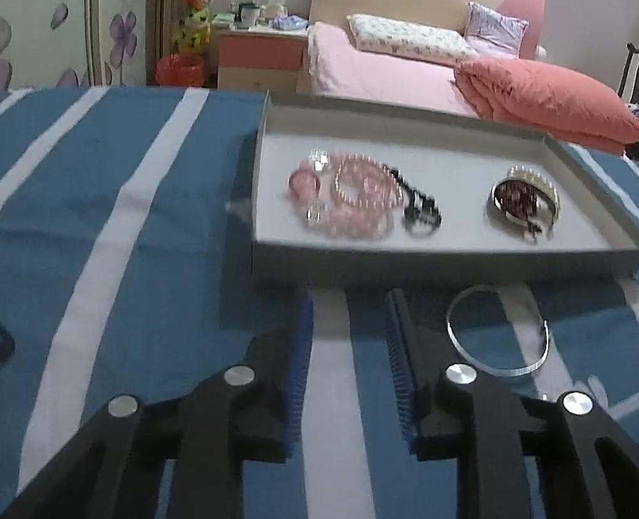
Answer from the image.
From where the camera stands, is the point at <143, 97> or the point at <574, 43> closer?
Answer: point at <143, 97>
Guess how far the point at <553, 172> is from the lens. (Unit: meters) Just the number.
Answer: 0.370
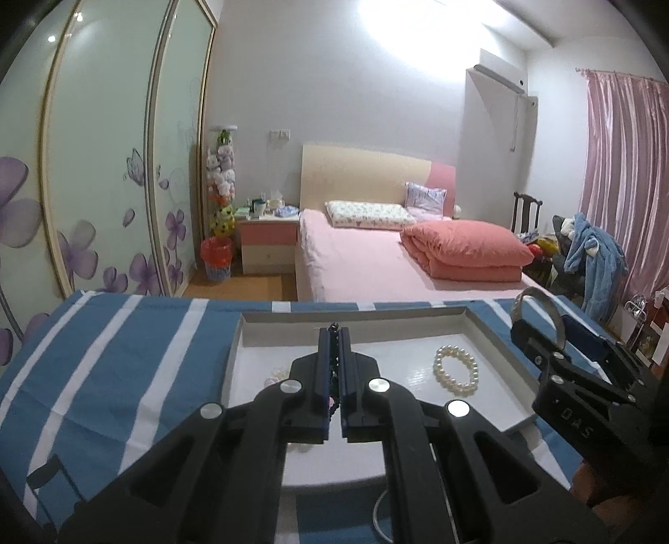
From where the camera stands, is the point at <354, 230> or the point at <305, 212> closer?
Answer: point at <354, 230>
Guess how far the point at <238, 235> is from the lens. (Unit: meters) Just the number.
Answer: 1.973
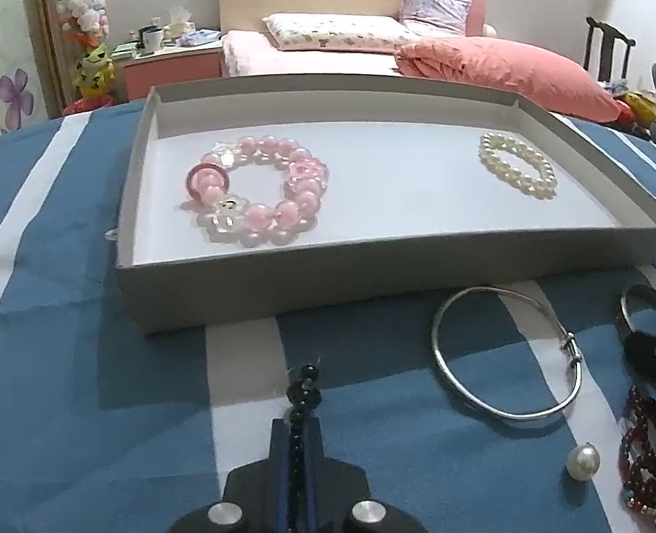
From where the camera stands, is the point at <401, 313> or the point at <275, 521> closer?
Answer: point at <275, 521>
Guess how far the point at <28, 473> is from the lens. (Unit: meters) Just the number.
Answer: 0.098
